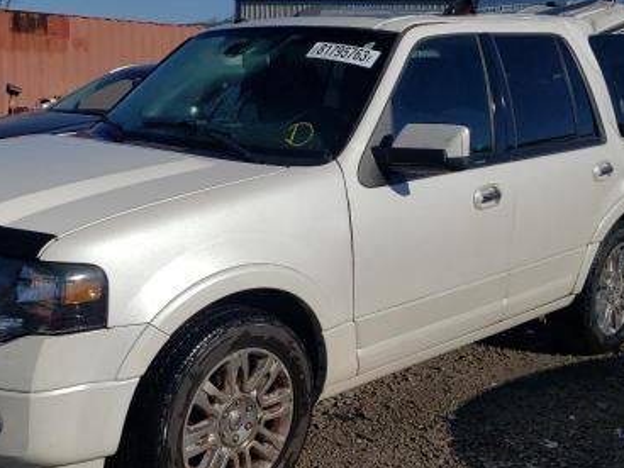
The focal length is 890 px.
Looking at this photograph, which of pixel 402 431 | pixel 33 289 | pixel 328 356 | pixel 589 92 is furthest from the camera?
pixel 589 92

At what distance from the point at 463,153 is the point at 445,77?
2.35 ft

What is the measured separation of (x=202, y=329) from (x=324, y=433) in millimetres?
1340

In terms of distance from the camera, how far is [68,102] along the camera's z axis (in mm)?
9082

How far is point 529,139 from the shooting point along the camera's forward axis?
4.47 metres

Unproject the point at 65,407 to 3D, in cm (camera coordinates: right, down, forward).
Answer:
(-77, 54, 269)

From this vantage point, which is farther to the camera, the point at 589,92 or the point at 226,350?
the point at 589,92

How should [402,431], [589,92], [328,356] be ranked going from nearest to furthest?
[328,356], [402,431], [589,92]

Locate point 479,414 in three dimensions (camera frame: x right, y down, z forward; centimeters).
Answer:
(82, 89, 443)

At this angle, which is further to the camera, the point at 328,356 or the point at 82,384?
the point at 328,356

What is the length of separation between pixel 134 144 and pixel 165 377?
1342mm

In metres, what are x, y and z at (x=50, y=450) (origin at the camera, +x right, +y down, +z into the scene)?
(-0.82, 0.68, 2.71)

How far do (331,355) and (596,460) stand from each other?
4.51 ft

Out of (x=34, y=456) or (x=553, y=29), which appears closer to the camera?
(x=34, y=456)

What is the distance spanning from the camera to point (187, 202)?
3045 millimetres

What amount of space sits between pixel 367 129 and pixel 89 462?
1.70 metres

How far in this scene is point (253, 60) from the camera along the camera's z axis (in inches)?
165

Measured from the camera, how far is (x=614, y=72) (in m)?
5.22

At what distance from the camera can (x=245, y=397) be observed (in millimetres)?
3187

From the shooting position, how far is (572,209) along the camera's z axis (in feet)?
15.4

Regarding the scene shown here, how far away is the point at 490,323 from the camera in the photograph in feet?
14.4

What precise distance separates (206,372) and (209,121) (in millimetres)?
1387

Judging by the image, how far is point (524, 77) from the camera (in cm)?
456
